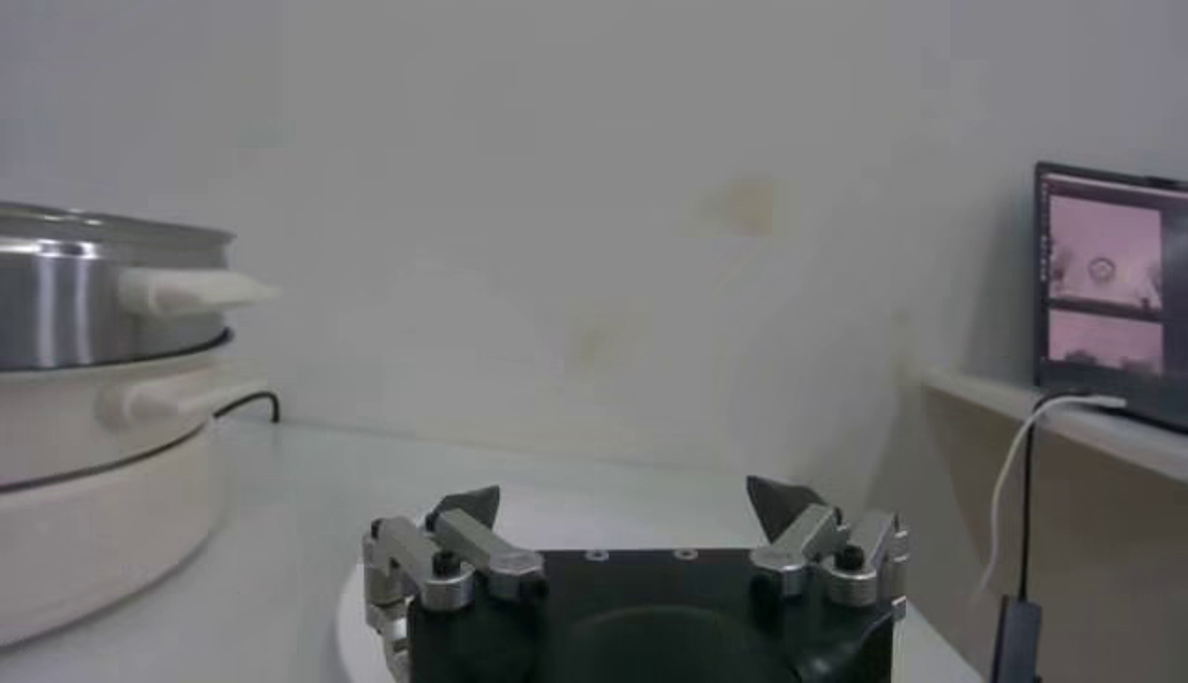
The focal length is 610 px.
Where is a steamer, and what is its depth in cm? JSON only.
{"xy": [93, 401], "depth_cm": 31.3}
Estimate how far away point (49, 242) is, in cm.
29.3
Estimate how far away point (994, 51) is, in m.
0.708
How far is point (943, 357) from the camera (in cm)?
76.4
